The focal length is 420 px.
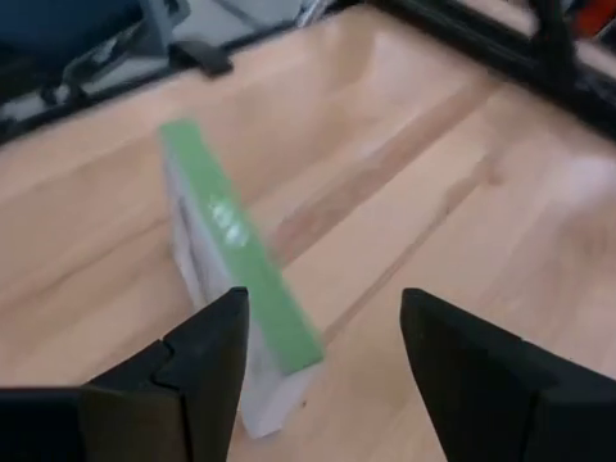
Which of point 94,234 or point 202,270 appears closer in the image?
point 202,270

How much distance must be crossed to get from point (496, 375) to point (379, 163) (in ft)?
0.83

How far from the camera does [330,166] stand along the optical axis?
0.30 m

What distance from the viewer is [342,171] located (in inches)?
11.71

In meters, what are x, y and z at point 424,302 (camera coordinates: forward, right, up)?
(0.097, 0.026, -0.016)

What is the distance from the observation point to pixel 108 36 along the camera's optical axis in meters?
0.91

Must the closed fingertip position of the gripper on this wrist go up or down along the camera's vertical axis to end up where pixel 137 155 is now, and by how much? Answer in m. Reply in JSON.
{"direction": "up", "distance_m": 0.069}

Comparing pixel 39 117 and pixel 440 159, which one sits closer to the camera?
pixel 39 117

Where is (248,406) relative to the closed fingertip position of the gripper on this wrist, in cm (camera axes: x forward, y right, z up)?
(5.7, -2.8, -5.1)

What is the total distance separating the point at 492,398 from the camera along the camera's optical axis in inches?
2.72

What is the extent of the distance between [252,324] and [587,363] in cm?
20.9

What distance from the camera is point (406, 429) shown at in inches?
7.70

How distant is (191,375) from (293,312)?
6.8cm

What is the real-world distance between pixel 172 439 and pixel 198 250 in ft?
0.38

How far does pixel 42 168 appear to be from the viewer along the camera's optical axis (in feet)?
0.81

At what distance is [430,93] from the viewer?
38.7cm

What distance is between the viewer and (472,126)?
366 millimetres

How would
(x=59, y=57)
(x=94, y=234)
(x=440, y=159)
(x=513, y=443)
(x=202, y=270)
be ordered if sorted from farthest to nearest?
(x=59, y=57)
(x=440, y=159)
(x=94, y=234)
(x=202, y=270)
(x=513, y=443)

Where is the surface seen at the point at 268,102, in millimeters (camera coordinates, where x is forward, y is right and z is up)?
(332, -32, 103)

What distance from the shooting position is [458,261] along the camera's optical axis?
10.48 inches

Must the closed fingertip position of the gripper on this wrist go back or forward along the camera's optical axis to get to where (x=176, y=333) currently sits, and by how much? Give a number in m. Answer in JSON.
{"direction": "back", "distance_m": 0.032}

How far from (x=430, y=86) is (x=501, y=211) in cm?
15.3

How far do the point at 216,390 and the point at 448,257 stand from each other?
219 millimetres

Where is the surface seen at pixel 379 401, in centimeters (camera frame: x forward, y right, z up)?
(20.1, 3.4, -8.2)

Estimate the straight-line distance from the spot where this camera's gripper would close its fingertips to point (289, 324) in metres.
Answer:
0.02

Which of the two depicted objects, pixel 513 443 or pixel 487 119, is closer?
pixel 513 443

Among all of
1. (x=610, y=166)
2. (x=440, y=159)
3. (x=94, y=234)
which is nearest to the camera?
(x=94, y=234)
